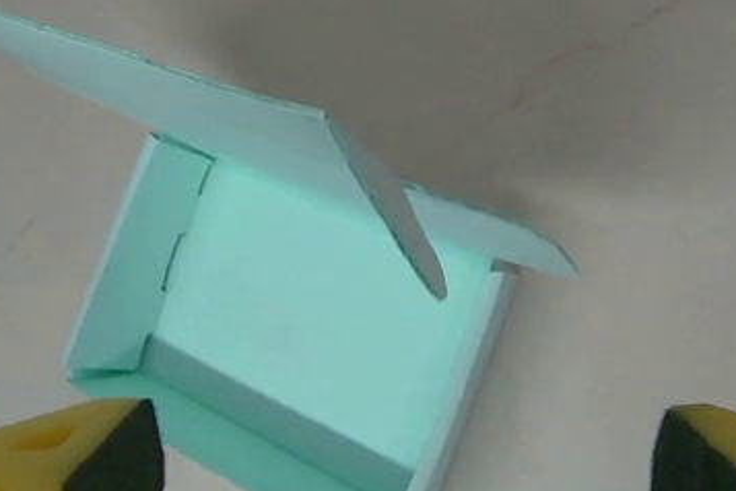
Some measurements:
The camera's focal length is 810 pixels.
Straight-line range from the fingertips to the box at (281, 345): 24.6 cm.
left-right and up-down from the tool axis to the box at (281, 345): 5.0 cm left, 14.8 cm down.
